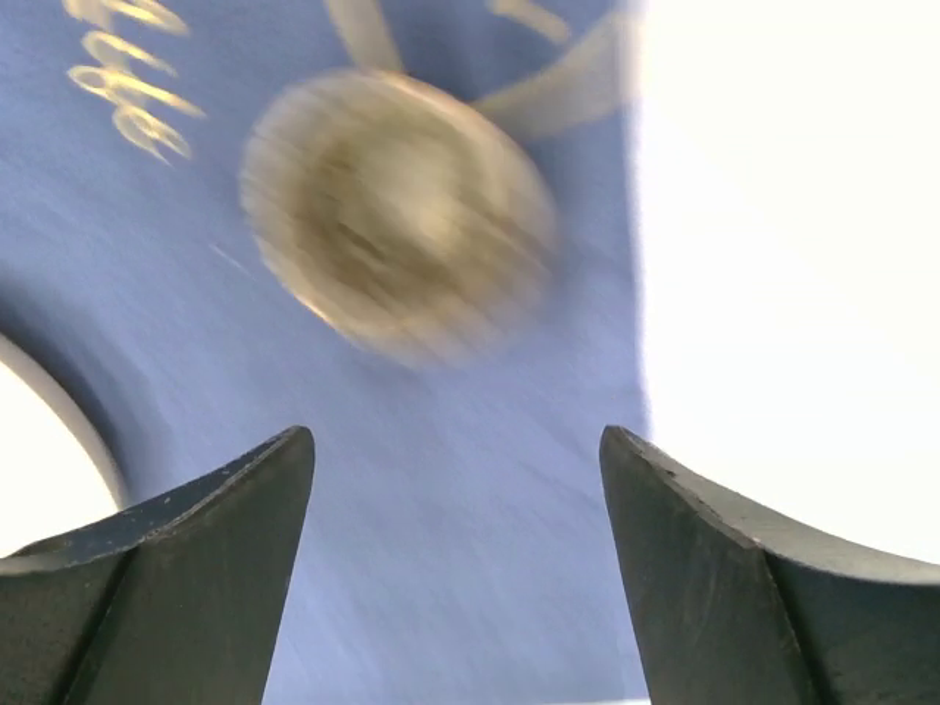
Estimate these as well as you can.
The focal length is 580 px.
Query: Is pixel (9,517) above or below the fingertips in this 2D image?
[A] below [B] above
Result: A
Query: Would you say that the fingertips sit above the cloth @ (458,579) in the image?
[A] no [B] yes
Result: B
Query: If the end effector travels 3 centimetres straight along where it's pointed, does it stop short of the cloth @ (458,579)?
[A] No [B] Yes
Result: A
